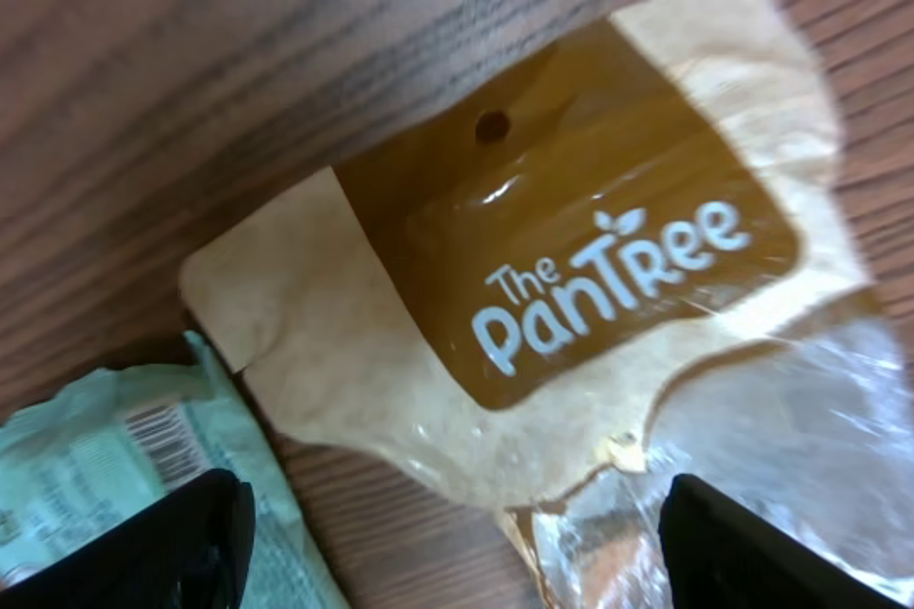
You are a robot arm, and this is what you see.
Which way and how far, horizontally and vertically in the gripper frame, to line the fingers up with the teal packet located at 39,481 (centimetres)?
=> left: 10.2 / down: 2.7
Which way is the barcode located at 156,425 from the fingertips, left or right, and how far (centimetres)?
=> left: 7.4
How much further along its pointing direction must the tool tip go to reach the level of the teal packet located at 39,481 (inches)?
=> 1.3
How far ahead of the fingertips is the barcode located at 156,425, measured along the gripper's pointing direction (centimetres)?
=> 4.0
